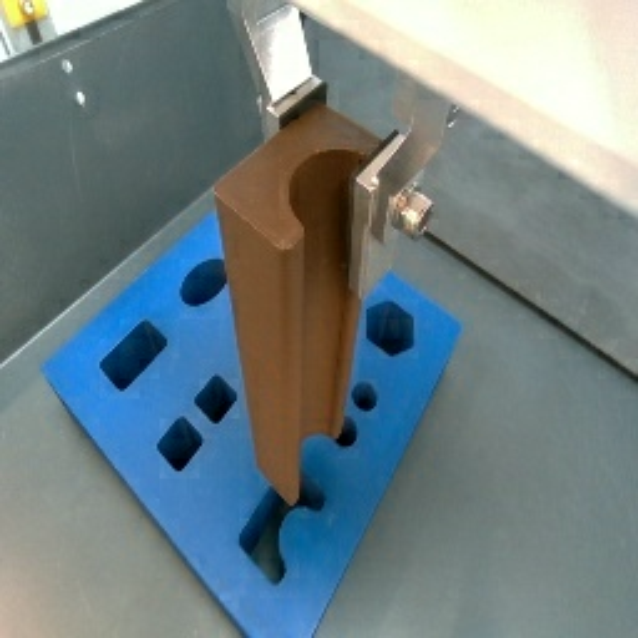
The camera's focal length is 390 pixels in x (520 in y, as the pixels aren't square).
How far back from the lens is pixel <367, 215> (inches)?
About 4.3 inches.
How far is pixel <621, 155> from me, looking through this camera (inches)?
About 2.4 inches.
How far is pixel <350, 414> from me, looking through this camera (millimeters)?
About 271 millimeters.
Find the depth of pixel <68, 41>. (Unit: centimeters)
About 31.0 centimeters.
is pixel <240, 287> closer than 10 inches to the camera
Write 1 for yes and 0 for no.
1
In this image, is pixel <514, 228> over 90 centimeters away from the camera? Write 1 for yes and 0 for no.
0
